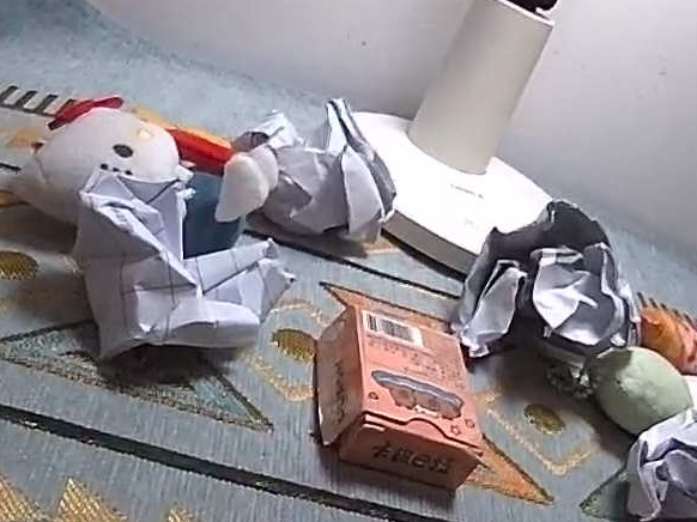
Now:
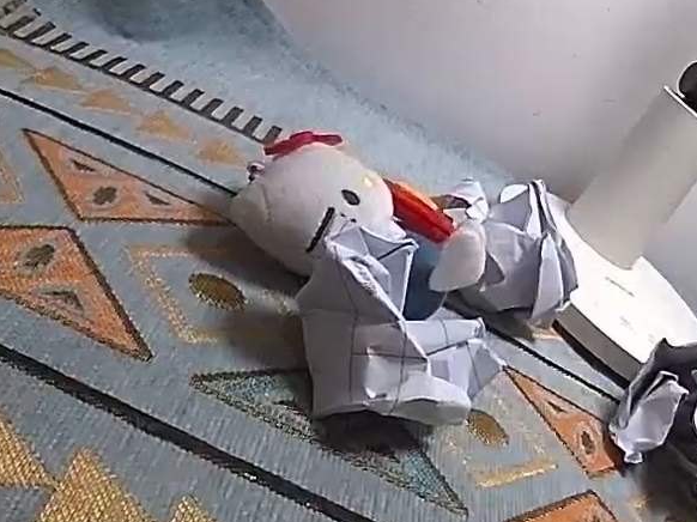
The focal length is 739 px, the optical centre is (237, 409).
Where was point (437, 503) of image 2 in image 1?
[237, 423]
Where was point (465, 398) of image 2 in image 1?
[250, 316]
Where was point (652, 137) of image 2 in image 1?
[476, 38]
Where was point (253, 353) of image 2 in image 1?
[43, 314]
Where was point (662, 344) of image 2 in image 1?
[493, 232]
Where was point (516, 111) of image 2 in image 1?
[343, 43]
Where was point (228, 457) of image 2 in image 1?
[9, 410]
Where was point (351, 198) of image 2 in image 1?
[123, 151]
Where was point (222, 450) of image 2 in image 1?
[4, 404]
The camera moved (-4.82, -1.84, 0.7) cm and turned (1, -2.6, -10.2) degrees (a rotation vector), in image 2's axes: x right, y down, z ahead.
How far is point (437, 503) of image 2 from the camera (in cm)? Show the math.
Same point in image 1: (237, 423)
Lens distortion: small
With the camera's turn undone = (237, 423) rotated by (-1, 2.6, 10.2) degrees = (267, 439)
Disparity in x = 267 − 437 = -170 px
Pixels from centre = 267 − 237 = 30 px
Depth = (focal length × move right − pixels from centre × move ahead) / disparity = (739 × (-4.82) − 30 × 0.7) / (-170) = (-3561.98 − 21) / (-170) = -3582.98 / (-170) = 21.1 cm
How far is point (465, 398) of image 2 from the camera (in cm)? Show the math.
Same point in image 1: (250, 316)
Lens distortion: too large to triangulate
Depth ≈ 20.8 cm
